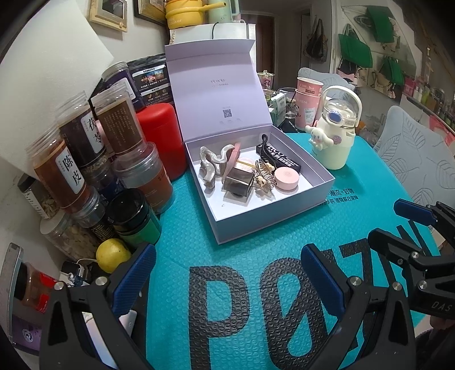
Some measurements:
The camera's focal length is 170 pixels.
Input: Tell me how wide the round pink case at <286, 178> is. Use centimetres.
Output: I'd estimate 4.8 cm.
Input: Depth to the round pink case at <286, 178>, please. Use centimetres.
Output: Around 31.3 cm.
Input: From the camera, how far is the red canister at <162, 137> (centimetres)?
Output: Depth: 28.9 cm.
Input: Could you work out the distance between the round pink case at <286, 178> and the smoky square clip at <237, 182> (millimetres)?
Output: Close to 94 mm.
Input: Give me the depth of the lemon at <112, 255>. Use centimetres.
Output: Depth: 19.8 cm.
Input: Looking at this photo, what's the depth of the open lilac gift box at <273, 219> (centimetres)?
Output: Around 26.3 cm.
